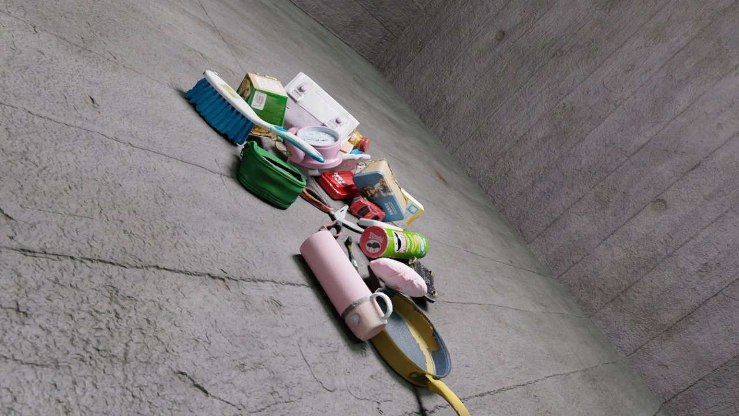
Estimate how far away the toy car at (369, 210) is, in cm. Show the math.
Edge pixels: (351, 202), (382, 219)
Physical size parallel to the image plane ≈ 8.7 cm
Size in pixels = sqrt((382 - 351)^2 + (219 - 202)^2) = 35 px
Focal length ≈ 530 px
Depth = focal length * physical size / size in pixels = 530 * 8.7 / 35 = 131.7 cm
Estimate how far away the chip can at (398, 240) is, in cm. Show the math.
Edge pixels: (359, 243), (428, 243)
Physical size parallel to the image plane ≈ 16.4 cm
Size in pixels = 428 - 359 = 69 px
Depth = focal length * physical size / size in pixels = 530 * 16.4 / 69 = 126.0 cm
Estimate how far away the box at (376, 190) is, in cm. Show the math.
Edge pixels: (368, 162), (399, 221)
Physical size parallel to the image plane ≈ 16.9 cm
Size in pixels = sqrt((399 - 368)^2 + (221 - 162)^2) = 67 px
Depth = focal length * physical size / size in pixels = 530 * 16.9 / 67 = 133.7 cm
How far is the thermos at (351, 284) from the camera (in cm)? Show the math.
Edge pixels: (309, 236), (382, 330)
Physical size parallel to the image plane ≈ 20.4 cm
Size in pixels = sqrt((382 - 309)^2 + (330 - 236)^2) = 119 px
Depth = focal length * physical size / size in pixels = 530 * 20.4 / 119 = 90.9 cm
